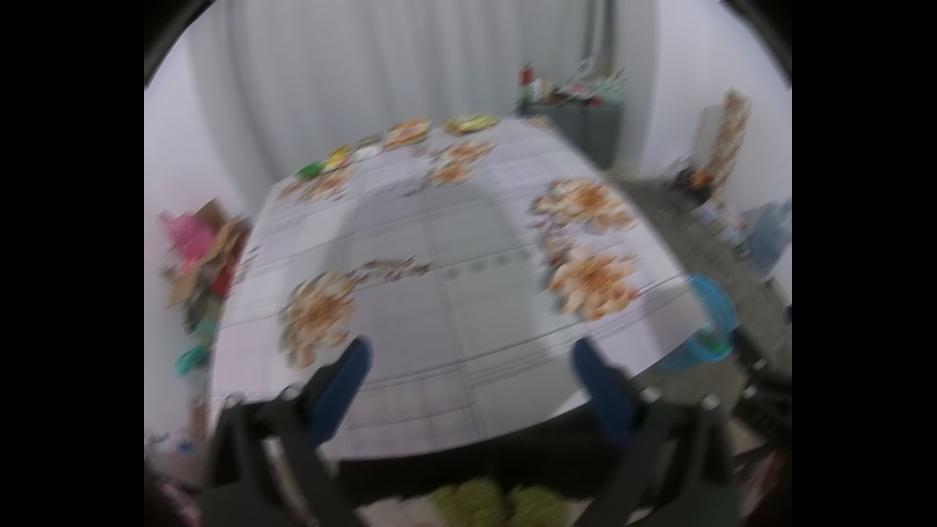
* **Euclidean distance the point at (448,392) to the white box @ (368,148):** 490 mm.
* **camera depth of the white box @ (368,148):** 448 mm.
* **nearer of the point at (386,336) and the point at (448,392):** The point at (448,392).
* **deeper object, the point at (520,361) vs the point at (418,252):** The point at (418,252).
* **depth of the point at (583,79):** 917 mm.
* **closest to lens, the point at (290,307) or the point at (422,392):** The point at (422,392).
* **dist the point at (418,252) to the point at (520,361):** 151 mm.
